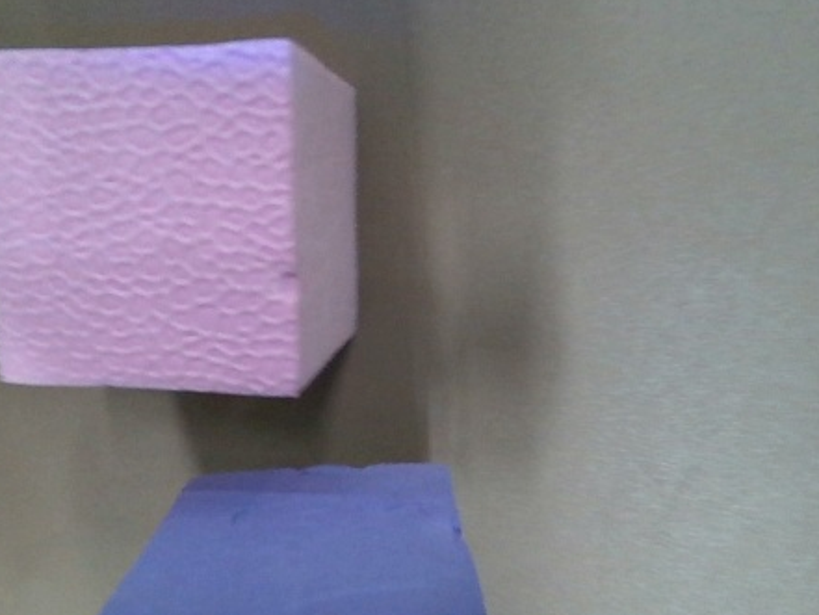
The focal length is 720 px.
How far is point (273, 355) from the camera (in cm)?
12.7
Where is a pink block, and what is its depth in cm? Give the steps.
Location: (166, 188)
Opposite edges: (157, 48), (170, 389)
Apparent size = sqrt((170 - 157)**2 + (389 - 48)**2) = 341 px
Actual size ~ 5.9 cm
Depth = focal length * actual size / apparent size = 720 * 5.9 / 341 = 12.5 cm
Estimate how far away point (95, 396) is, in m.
0.21
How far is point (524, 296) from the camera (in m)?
0.18
